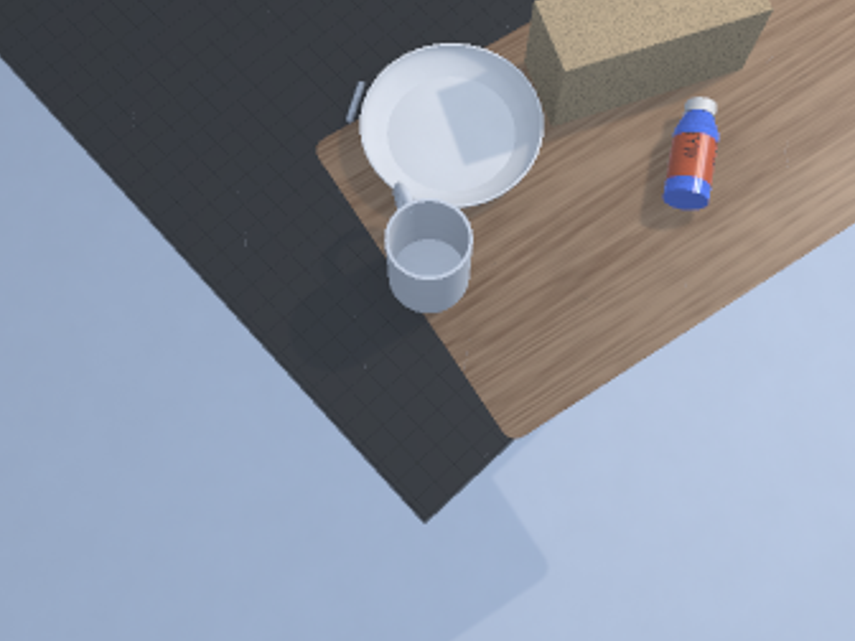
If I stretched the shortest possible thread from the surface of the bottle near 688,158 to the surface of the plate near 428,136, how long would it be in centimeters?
12
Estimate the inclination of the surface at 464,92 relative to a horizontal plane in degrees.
1
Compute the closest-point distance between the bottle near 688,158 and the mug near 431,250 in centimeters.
20
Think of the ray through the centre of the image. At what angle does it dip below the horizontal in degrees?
72
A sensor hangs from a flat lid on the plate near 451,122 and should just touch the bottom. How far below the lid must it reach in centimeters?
2
